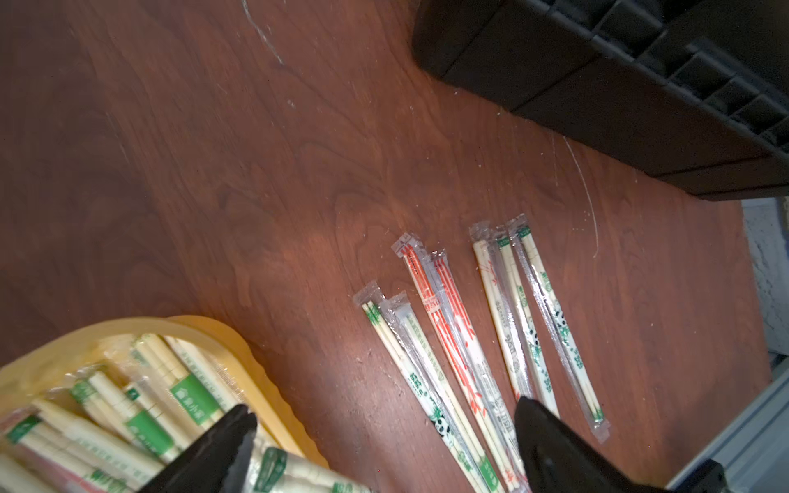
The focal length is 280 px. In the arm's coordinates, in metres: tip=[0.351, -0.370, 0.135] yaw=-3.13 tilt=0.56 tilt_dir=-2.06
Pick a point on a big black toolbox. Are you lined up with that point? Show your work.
Big black toolbox: at (619, 85)
Spot straight below the gripper: (345, 325)
Error right in the image ~ 0.151 m
Error up in the image ~ 0.141 m
Image right, in the arm's axes = (cos(yaw), sin(yaw)) = (cos(-3.13), sin(-3.13)) = (-1.000, -0.012)
Image up, in the arm's axes = (-sin(yaw), cos(yaw)) = (0.012, -1.000)
Move = error right * image right + error up * image up = 0.151 * (-1.000, -0.012) + 0.141 * (0.012, -1.000) = (-0.149, -0.143) m
Goal = tip + move = (0.351, -0.370) + (-0.149, -0.143) = (0.202, -0.513) m
Length of the move = sqrt((-0.149)**2 + (-0.143)**2) = 0.207 m
Lined up (within 0.02 m)? 0.207 >= 0.02, so no
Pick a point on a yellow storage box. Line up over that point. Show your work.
Yellow storage box: at (239, 342)
Spot straight below the gripper: (345, 325)
Error right in the image ~ -0.069 m
Error up in the image ~ -0.003 m
Image right, in the arm's axes = (cos(yaw), sin(yaw)) = (cos(-3.13), sin(-3.13)) = (-1.000, -0.012)
Image up, in the arm's axes = (-sin(yaw), cos(yaw)) = (0.012, -1.000)
Move = error right * image right + error up * image up = -0.069 * (-1.000, -0.012) + (-0.003) * (0.012, -1.000) = (0.069, 0.004) m
Goal = tip + move = (0.351, -0.370) + (0.069, 0.004) = (0.420, -0.366) m
Length of the move = sqrt(0.069**2 + 0.004**2) = 0.069 m
Lined up already (within 0.02 m)? 0.069 >= 0.02, so no
